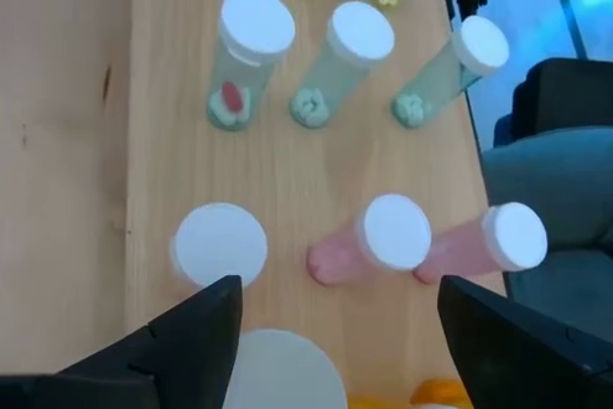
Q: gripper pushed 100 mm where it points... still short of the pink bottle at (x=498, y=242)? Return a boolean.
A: False
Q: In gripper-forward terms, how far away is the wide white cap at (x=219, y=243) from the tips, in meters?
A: 0.010 m.
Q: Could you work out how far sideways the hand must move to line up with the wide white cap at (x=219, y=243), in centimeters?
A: Left 3.4 cm.
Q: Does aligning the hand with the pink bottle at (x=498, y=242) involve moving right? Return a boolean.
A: True
